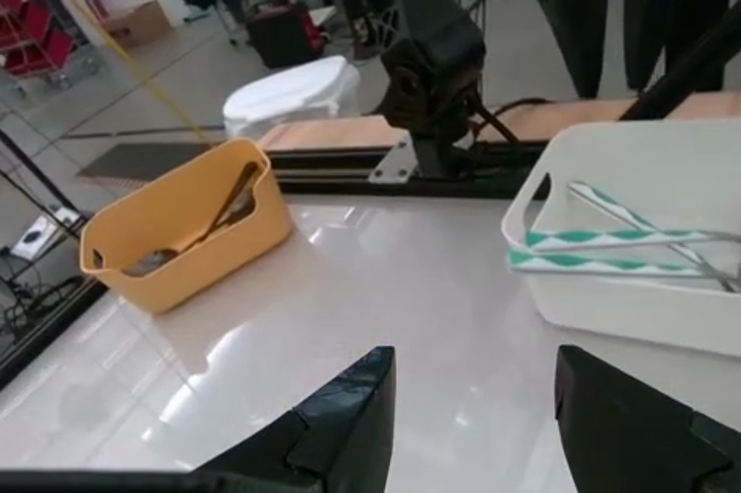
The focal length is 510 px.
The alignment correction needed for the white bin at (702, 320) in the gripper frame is 5.8 inches right and 2.3 inches down.
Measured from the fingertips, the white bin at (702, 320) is 9.0 inches away.
